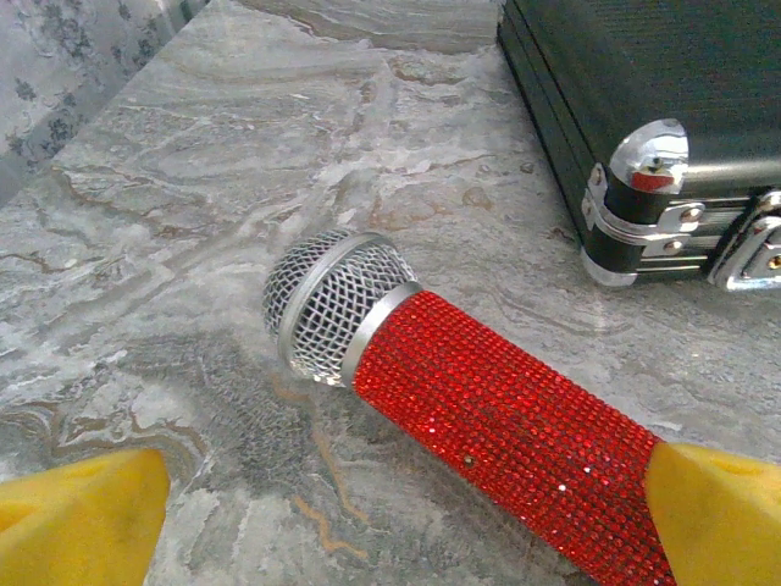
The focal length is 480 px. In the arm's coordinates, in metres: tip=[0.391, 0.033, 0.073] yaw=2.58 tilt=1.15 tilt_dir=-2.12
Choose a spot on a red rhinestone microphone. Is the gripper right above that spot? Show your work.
Red rhinestone microphone: at (488, 416)
Where the gripper would land: (409, 544)
Gap right in the image ≈ 0.021 m
Gap up in the image ≈ 0.020 m
Image right, in the arm's axes = (cos(yaw), sin(yaw)) = (cos(2.58), sin(2.58)) = (-0.846, 0.533)
Image up, in the arm's axes = (-sin(yaw), cos(yaw)) = (-0.533, -0.846)
Move = gap right × image right + gap up × image up = 0.021 × (-0.846, 0.533) + 0.020 × (-0.533, -0.846) = (-0.028, -0.006) m
New position = tip + move = (0.391, 0.033) + (-0.028, -0.006) = (0.363, 0.027) m
Distance to move = √((-0.028)² + (-0.006)²) = 0.029 m
Lined up (within 0.02 m)? 0.029 ≥ 0.02, so no
